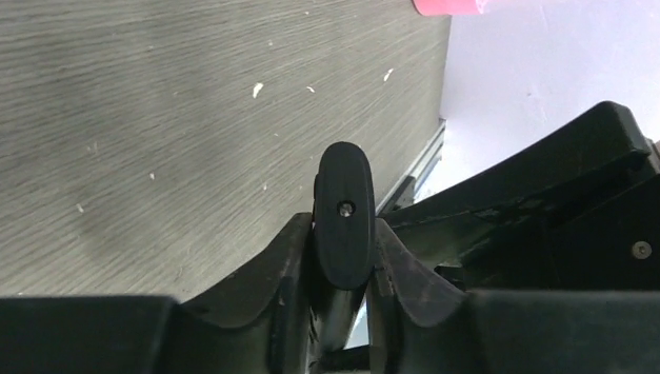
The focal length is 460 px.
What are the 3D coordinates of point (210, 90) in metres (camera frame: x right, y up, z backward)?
(-0.057, 0.046, -0.217)

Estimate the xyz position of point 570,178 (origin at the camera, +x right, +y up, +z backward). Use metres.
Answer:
(0.080, 0.003, -0.148)

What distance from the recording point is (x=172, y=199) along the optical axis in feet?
0.696

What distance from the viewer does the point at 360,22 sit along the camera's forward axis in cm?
36.2

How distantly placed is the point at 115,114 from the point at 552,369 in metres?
0.176

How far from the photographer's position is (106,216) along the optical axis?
180 millimetres

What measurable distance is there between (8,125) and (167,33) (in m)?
0.072

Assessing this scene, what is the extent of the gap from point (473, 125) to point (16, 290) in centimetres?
71.5

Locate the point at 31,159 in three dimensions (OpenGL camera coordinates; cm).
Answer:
(-9.6, 0.9, -14.8)

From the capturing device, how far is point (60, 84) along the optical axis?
0.494ft

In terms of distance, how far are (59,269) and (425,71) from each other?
0.520 m

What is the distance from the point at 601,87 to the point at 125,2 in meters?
0.689

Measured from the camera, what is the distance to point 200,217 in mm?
233

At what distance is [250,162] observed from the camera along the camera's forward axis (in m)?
0.263

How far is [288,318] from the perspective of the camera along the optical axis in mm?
95

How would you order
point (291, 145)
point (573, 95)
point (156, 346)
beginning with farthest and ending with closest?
point (573, 95) → point (291, 145) → point (156, 346)

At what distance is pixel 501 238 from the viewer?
0.180 metres

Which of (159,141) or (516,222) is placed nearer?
(516,222)

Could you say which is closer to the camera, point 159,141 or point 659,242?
point 659,242

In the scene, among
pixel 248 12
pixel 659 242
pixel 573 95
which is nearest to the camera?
pixel 659 242

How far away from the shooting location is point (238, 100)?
24.0cm

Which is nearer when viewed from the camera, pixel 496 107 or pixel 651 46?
pixel 651 46

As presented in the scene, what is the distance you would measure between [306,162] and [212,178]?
10.7cm
